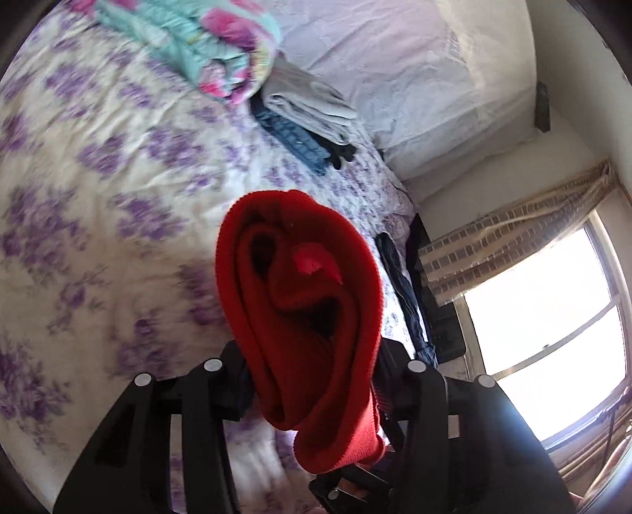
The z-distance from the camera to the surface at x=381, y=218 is 0.963m.
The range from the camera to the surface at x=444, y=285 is 1.015m.
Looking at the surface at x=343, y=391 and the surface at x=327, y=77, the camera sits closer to the surface at x=343, y=391.
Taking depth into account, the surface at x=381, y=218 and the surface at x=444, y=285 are 0.442m apart.
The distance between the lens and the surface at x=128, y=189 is 0.147m.
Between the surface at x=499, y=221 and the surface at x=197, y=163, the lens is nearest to the surface at x=197, y=163.
